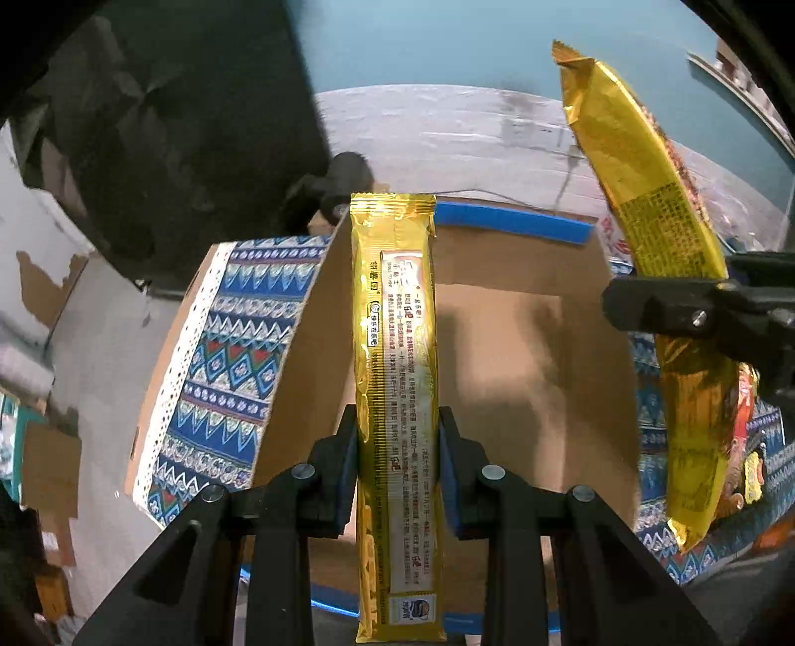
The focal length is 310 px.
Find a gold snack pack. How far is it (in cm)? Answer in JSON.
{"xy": [398, 508], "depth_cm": 9.5}
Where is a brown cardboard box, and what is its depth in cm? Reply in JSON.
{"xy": [536, 377], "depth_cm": 27.2}
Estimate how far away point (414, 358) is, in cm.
11.2
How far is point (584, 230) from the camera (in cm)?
22.0
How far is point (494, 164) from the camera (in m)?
0.755
